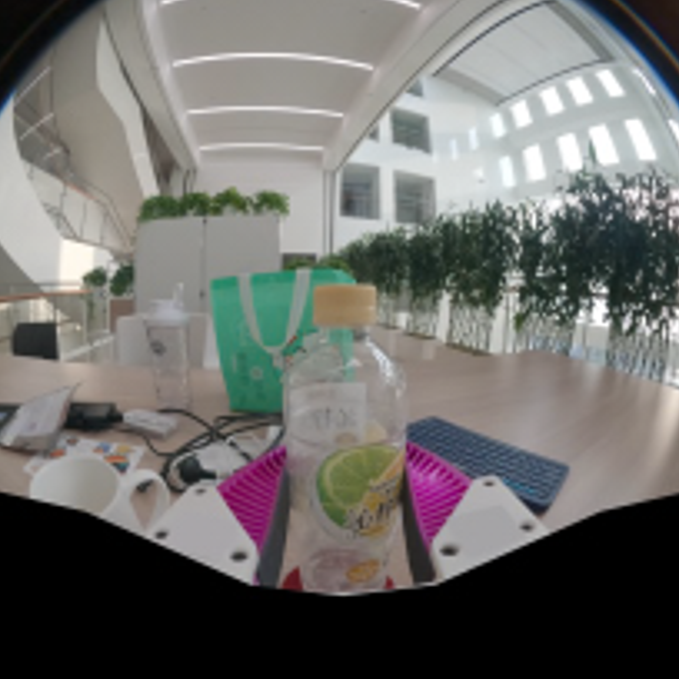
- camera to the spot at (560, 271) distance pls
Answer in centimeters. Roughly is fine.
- Looks like 178 cm.
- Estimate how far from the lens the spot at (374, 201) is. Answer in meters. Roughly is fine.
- Around 7.25 m.
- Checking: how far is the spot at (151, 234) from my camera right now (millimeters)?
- That's 2388 mm.
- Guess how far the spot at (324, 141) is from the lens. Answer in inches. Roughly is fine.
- Roughly 283 in from the viewpoint.
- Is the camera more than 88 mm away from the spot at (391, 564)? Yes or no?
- Yes.
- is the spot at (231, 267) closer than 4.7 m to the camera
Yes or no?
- Yes.
